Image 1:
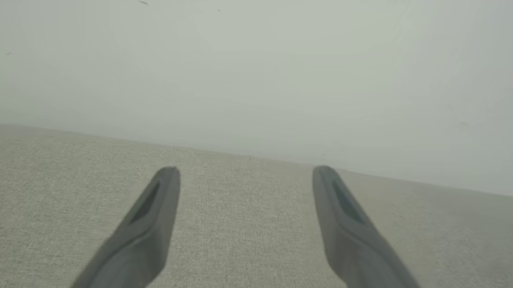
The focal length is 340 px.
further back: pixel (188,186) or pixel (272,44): pixel (272,44)
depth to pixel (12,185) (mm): 317
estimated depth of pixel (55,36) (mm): 536
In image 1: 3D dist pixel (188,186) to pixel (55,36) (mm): 366
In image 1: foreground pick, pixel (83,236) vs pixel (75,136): pixel (83,236)
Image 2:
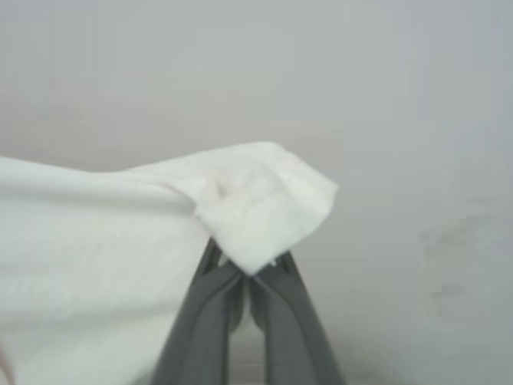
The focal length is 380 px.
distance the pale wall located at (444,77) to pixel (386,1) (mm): 91
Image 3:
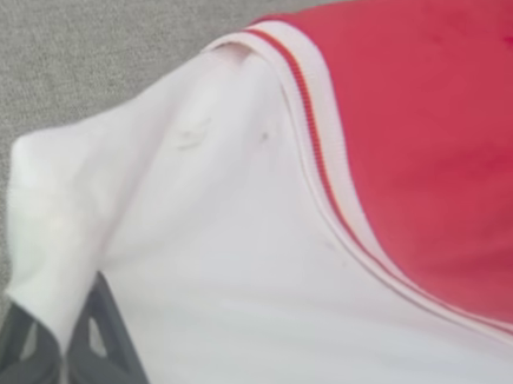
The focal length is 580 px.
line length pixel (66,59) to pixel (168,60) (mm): 36
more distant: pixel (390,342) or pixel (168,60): pixel (168,60)
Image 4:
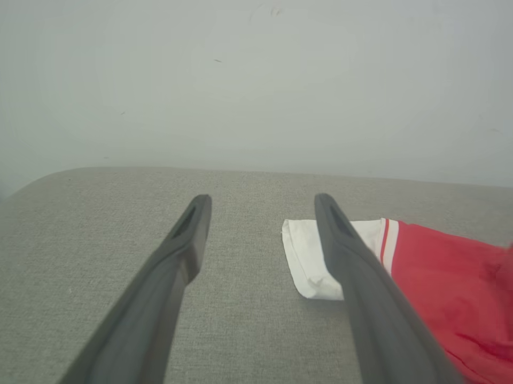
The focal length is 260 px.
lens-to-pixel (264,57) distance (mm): 503
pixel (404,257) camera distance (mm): 258
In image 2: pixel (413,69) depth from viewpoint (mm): 349
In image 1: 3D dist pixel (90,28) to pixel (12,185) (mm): 315
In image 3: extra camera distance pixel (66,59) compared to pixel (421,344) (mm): 47
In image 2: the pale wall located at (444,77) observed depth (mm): 354
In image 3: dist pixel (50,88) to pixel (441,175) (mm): 125
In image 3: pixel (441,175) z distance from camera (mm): 194
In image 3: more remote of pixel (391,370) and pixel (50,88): pixel (50,88)
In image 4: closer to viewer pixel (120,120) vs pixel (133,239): pixel (133,239)
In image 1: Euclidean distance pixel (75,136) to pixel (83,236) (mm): 213
